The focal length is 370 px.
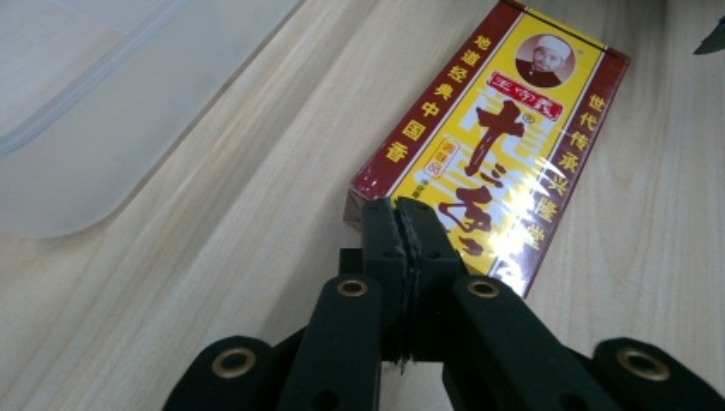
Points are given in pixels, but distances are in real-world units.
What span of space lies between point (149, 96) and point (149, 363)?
8.1 centimetres

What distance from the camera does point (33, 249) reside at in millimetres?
112

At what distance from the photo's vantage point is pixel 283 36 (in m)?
0.165

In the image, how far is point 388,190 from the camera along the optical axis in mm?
105

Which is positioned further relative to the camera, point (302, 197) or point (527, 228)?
point (302, 197)

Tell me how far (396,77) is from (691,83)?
0.498 ft

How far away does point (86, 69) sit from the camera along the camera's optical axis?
5.62 inches

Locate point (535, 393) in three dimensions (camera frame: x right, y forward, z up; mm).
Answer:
(22, 47, -24)

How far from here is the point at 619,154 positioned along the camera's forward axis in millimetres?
159

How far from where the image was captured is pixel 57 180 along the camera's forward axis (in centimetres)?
10.5

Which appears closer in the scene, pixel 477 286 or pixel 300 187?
pixel 477 286

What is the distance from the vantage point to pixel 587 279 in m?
0.130

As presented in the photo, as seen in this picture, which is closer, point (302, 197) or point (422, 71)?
point (302, 197)

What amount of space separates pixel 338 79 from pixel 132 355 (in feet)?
0.403

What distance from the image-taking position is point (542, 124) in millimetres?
125

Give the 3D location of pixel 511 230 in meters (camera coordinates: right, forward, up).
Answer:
(0.043, 0.107, -0.007)

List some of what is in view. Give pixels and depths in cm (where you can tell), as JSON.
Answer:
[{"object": "box", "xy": [492, 146], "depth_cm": 11.9}, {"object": "tub", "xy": [101, 112]}]

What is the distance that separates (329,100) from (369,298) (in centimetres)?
10.5
